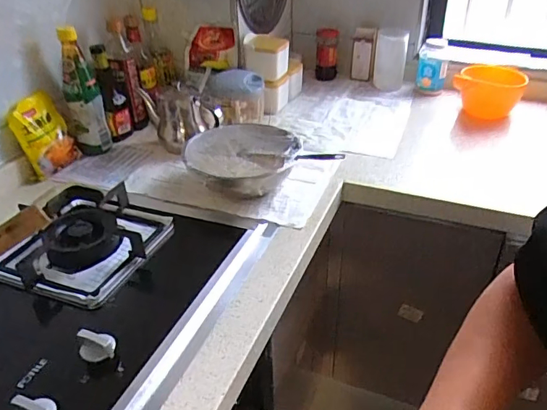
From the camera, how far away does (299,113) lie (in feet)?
3.792

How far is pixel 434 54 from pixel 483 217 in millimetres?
610

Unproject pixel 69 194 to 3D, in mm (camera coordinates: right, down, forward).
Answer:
(-347, -17, 834)

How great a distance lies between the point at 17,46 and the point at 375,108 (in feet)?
2.596

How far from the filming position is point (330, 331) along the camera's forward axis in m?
1.286

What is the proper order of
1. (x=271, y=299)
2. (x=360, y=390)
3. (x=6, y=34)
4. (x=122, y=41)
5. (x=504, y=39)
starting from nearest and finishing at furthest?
(x=271, y=299)
(x=6, y=34)
(x=122, y=41)
(x=360, y=390)
(x=504, y=39)

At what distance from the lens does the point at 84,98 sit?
38.09 inches

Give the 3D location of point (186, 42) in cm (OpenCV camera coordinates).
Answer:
(-20.7, -39.1, 116.0)

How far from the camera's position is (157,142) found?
103.9 centimetres

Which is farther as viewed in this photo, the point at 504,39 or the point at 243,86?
the point at 504,39

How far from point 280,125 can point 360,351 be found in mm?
669

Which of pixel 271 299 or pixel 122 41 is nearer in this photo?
pixel 271 299

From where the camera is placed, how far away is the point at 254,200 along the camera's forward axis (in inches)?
34.13

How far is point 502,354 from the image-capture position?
1.122 feet

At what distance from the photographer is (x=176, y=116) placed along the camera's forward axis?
3.299ft

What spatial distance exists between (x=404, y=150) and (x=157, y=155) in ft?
1.852

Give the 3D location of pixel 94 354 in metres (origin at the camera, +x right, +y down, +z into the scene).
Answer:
(-0.213, 0.179, 0.581)

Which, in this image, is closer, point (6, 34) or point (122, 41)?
point (6, 34)

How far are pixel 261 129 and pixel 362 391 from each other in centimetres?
84.1

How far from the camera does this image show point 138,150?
1.035 m

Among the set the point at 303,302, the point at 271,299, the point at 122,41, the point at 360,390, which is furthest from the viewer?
the point at 360,390

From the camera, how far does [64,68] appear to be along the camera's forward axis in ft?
3.088

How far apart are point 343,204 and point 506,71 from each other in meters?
0.606
